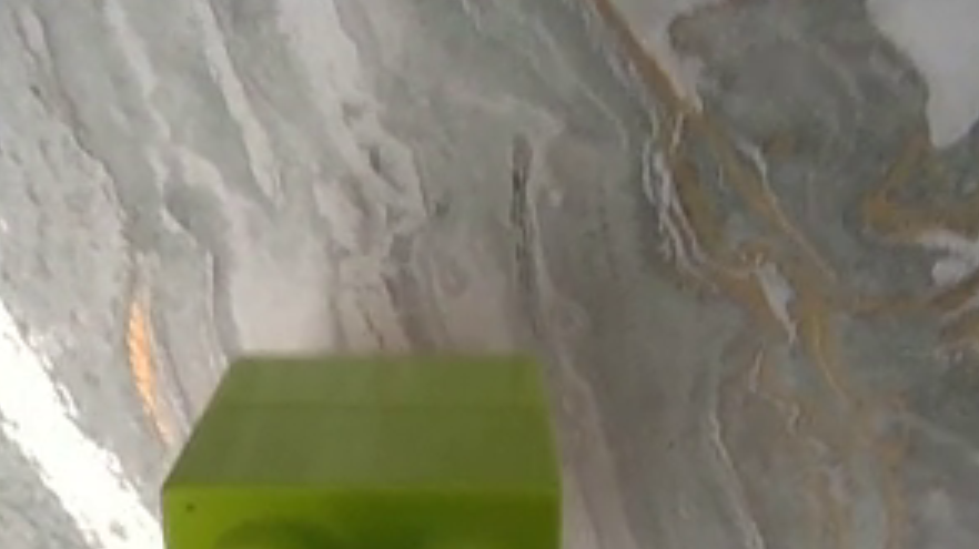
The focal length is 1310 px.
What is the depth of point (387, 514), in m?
0.101
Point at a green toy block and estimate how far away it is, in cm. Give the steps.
Pixel: (377, 484)
Endpoints: (168, 480), (557, 480)
Apparent size = 557 - 168 = 389 px
True size ~ 3.1 cm
Depth = focal length * true size / apparent size = 1310 * 3.1 / 389 = 10.4 cm
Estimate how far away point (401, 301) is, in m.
0.178
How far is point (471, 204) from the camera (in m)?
0.172
